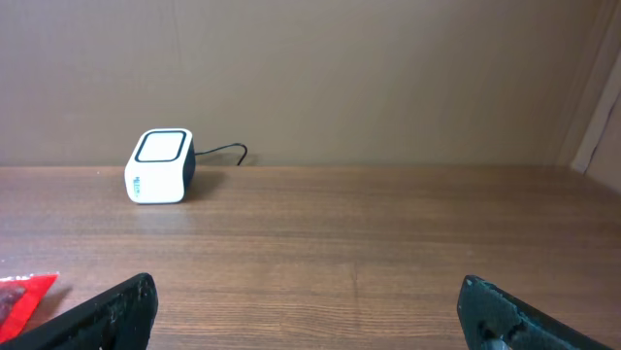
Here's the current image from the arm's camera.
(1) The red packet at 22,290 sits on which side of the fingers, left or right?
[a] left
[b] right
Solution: [a]
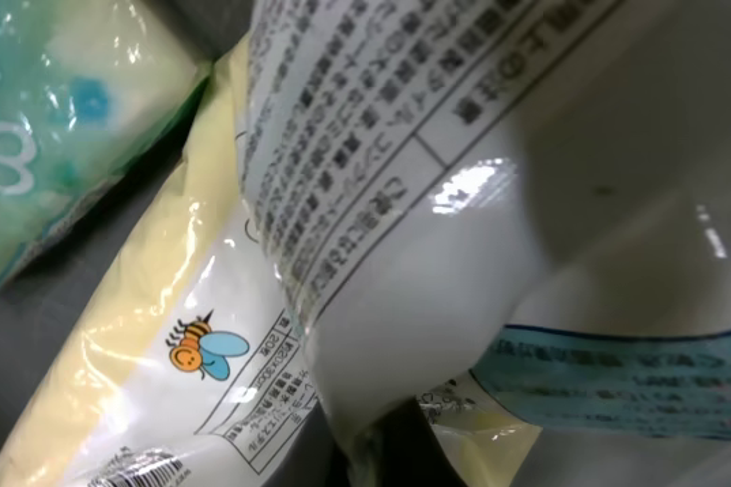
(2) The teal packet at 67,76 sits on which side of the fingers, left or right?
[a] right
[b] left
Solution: [b]
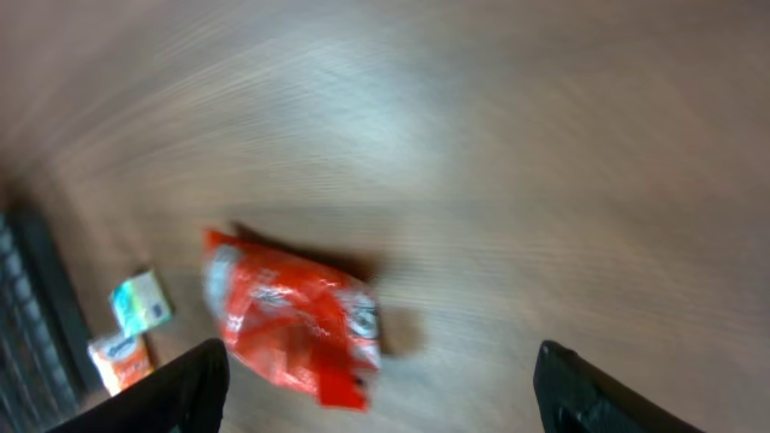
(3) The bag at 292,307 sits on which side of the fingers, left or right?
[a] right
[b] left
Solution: [b]
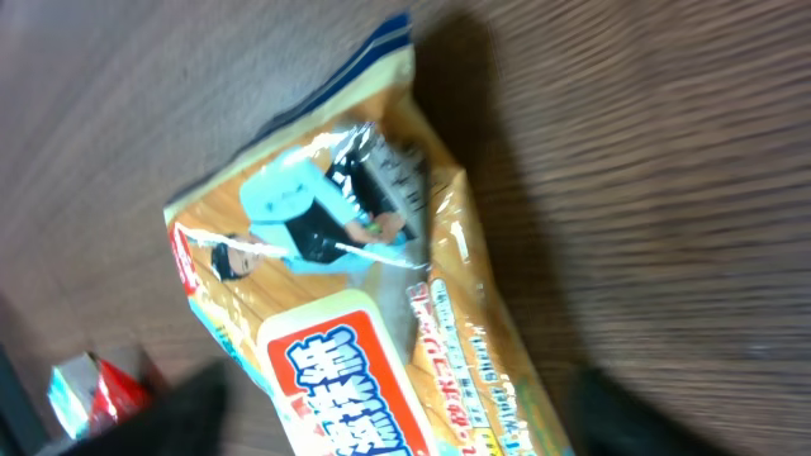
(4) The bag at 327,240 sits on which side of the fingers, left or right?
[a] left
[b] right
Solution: [a]
